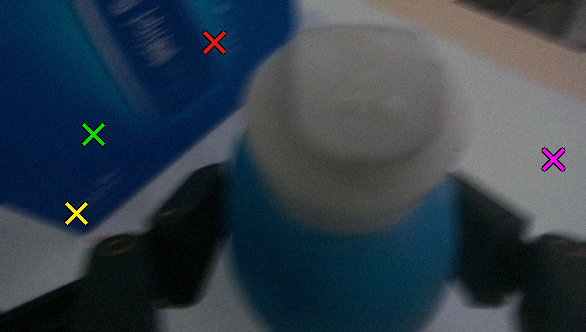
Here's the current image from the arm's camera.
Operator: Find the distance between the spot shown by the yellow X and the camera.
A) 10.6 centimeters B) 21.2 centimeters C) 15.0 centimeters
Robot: B
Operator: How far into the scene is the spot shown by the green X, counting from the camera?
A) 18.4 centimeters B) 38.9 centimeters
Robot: A
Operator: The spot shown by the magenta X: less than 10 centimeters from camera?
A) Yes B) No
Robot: B
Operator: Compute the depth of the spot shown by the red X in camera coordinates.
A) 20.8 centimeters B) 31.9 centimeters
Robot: A
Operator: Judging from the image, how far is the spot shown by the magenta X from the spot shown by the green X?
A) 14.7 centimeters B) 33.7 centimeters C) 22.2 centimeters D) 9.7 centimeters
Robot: B
